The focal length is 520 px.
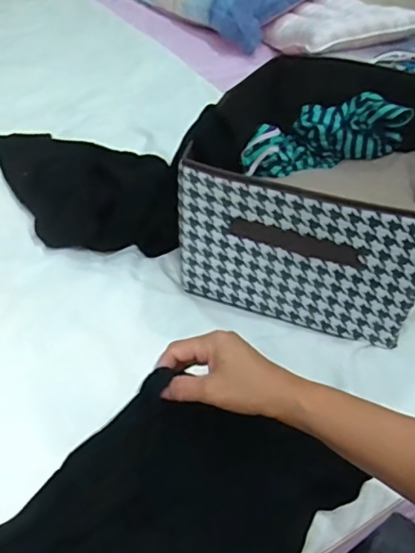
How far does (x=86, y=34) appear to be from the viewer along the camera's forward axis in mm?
1195

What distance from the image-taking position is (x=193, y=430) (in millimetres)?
466

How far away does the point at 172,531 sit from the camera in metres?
0.457

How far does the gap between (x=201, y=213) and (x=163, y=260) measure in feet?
0.446

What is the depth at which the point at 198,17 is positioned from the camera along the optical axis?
1.284 meters

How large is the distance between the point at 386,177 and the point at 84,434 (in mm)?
583

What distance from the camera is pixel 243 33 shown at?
1.175 m

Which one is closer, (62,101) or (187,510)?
(187,510)

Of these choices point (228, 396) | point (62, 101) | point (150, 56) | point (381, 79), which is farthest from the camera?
point (150, 56)

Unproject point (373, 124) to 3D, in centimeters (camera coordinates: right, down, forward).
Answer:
(25.7, -23.5, 79.7)

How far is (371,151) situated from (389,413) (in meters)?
0.553

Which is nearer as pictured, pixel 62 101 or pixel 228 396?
pixel 228 396

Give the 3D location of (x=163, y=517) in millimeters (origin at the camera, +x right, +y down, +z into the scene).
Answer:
(-39, 213, 456)

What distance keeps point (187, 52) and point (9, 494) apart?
1.107 metres

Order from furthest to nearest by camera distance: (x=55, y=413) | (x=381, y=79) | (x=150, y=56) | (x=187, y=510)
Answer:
(x=150, y=56), (x=381, y=79), (x=55, y=413), (x=187, y=510)

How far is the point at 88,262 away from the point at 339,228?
34.6 cm

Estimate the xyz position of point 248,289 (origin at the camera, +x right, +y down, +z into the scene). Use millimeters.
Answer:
(51, 16, 642)

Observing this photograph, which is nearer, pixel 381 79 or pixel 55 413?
pixel 55 413

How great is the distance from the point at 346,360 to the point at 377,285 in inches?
3.94

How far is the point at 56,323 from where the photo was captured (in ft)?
1.977

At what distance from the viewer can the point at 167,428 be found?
45.9 cm

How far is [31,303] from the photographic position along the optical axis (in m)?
0.627

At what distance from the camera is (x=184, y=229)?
2.047ft
